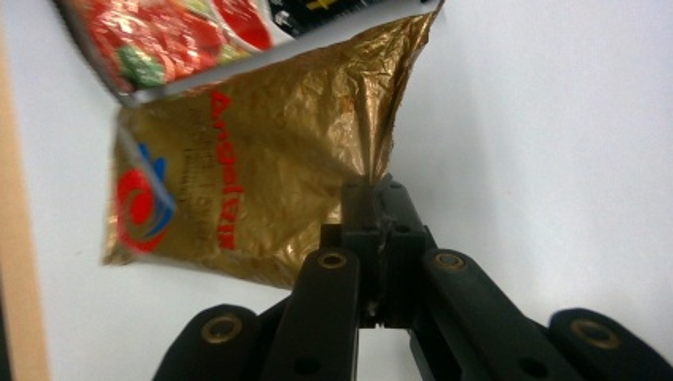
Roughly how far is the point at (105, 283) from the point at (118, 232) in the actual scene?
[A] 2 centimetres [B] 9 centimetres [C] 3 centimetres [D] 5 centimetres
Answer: C
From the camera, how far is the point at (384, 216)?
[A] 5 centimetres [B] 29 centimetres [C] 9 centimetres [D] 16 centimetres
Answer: C
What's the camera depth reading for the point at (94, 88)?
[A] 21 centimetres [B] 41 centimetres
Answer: A
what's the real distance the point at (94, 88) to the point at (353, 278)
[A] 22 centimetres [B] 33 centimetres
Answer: A
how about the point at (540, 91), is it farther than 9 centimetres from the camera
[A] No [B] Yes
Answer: B
